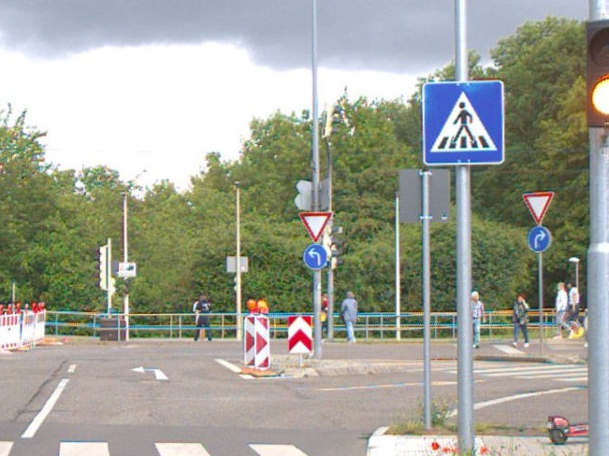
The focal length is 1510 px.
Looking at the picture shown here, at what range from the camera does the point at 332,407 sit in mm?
22197

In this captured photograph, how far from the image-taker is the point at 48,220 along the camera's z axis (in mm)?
68563

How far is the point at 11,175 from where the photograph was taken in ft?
218

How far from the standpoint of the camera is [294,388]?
26.9 meters

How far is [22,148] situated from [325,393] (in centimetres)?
4251

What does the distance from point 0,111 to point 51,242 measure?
8751mm

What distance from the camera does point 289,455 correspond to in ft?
49.5

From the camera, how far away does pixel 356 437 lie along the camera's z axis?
17.5 m

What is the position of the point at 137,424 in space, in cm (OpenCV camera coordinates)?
(-209, 234, 1875)

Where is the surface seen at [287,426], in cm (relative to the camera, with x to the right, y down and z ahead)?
(-21, 239, 1906)

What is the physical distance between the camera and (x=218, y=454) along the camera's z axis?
592 inches

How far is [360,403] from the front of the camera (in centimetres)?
2330

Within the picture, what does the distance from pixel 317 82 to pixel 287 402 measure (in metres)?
15.3

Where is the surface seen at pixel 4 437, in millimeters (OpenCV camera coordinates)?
(-3306, 2203, 16376)

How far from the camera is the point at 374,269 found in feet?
219
